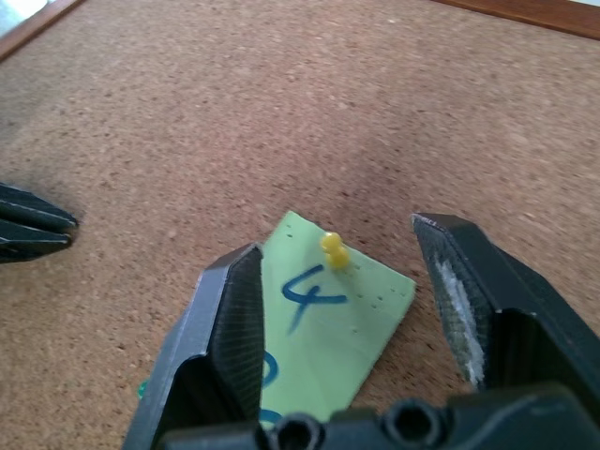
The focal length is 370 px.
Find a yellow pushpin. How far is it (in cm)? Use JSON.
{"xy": [332, 249], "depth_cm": 12.5}
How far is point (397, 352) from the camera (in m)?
0.12
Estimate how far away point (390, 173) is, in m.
0.15
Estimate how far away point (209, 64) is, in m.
0.19
